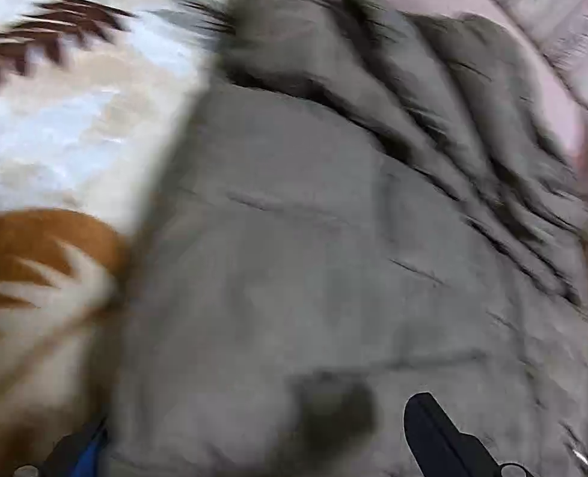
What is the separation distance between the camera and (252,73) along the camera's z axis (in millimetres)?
189

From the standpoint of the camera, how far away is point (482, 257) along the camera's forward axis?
0.246m

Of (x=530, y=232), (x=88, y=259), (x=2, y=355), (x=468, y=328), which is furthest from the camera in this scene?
(x=530, y=232)

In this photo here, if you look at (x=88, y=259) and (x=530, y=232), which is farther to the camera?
(x=530, y=232)

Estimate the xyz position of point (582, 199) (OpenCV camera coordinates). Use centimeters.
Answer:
(30.4, -5.5, 30.1)

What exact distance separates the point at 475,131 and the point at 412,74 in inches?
2.89

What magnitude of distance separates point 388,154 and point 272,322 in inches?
5.88

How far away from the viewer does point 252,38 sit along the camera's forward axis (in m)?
0.189

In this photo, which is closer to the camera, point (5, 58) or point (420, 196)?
point (5, 58)

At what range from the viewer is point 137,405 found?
8.1 cm

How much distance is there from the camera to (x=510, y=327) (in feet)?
0.749

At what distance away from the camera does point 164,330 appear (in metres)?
0.095

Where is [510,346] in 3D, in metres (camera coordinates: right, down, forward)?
(0.149, 0.067, 0.212)

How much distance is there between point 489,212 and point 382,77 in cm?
14.6

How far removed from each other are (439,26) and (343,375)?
11.11 inches

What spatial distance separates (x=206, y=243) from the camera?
0.390 feet

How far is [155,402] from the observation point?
0.083 metres

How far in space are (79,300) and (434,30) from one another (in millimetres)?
299

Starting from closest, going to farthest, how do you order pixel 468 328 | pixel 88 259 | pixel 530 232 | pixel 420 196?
pixel 88 259, pixel 468 328, pixel 420 196, pixel 530 232

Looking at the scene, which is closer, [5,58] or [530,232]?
[5,58]

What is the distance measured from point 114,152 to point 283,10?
0.447 ft

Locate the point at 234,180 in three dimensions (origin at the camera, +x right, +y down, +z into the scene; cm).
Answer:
(-2.2, -2.3, 14.0)

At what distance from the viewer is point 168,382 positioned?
8.8 centimetres
